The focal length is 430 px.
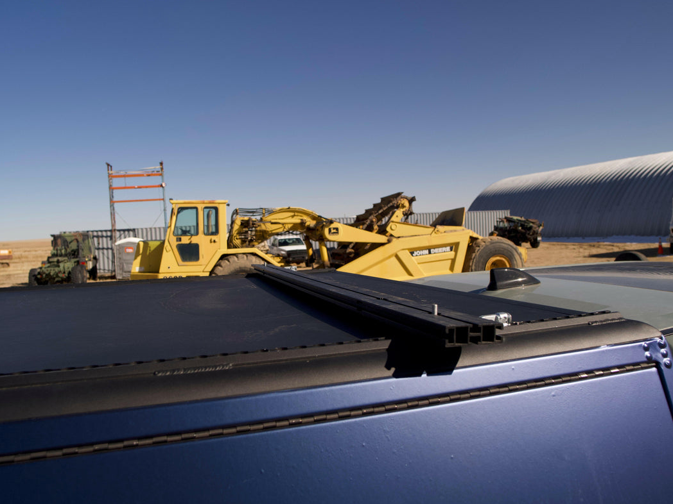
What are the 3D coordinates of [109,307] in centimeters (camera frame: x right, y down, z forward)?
(-108, 26, 200)

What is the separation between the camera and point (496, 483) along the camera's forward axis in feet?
3.48

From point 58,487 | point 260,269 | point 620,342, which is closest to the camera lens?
point 58,487

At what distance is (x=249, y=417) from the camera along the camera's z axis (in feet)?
3.13

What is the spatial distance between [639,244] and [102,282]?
35.4 m

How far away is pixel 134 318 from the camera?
173 cm

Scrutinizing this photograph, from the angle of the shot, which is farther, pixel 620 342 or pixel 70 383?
pixel 620 342

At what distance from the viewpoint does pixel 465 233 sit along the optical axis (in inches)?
424

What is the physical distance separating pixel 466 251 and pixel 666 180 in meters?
31.6

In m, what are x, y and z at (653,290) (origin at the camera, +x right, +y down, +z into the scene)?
(1.81, 0.22, 2.48)

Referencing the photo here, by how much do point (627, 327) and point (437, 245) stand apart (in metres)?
9.32

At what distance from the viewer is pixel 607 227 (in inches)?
1403

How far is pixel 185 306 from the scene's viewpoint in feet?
6.52

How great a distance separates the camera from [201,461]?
2.97 feet

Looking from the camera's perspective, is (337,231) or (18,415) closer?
(18,415)

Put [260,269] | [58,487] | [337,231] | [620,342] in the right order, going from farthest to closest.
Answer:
[337,231]
[260,269]
[620,342]
[58,487]

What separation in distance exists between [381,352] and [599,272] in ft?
10.2

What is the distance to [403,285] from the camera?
7.85ft

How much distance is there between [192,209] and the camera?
999 centimetres

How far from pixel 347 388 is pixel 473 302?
954 mm

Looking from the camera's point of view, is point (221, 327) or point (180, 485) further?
point (221, 327)

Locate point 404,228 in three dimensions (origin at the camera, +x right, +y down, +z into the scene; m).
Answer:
(1.78, -0.61, 11.20)

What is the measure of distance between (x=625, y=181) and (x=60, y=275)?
4071 cm
